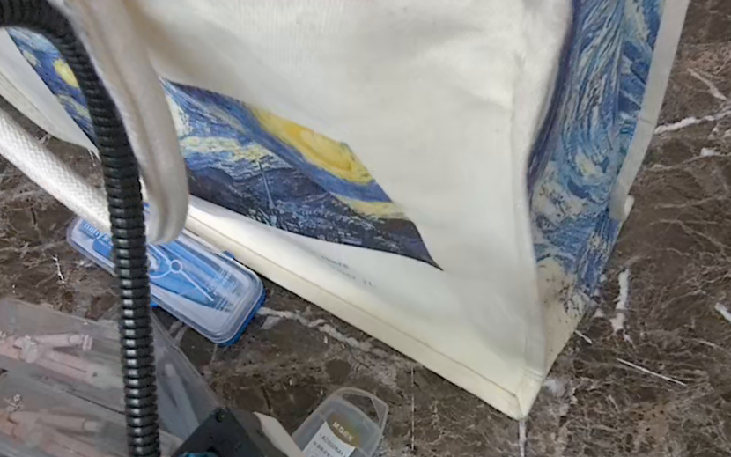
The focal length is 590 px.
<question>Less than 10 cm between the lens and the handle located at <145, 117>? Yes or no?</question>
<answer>No.</answer>
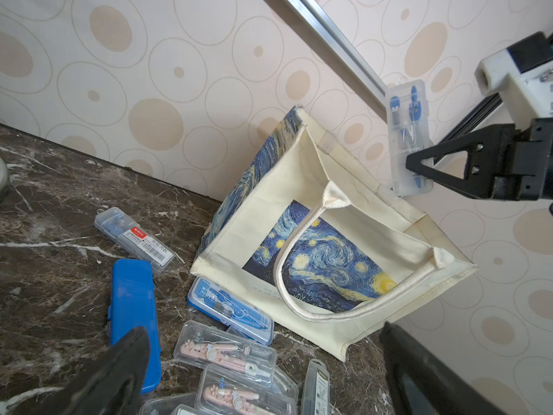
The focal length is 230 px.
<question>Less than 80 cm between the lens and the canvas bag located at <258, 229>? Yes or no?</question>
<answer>Yes.</answer>
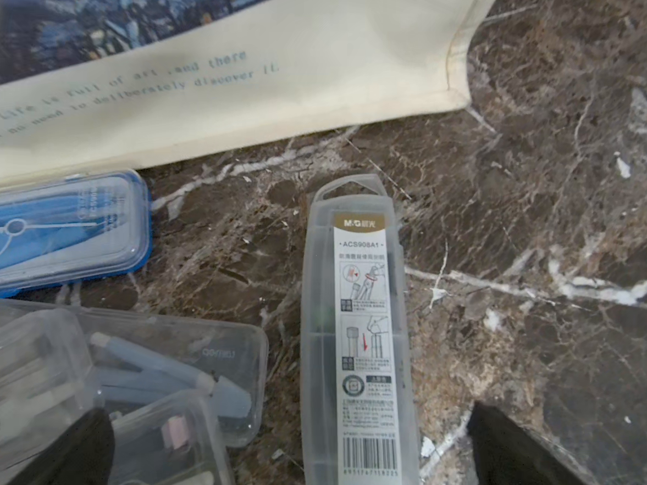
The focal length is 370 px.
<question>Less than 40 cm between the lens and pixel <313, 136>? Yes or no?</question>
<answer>Yes.</answer>
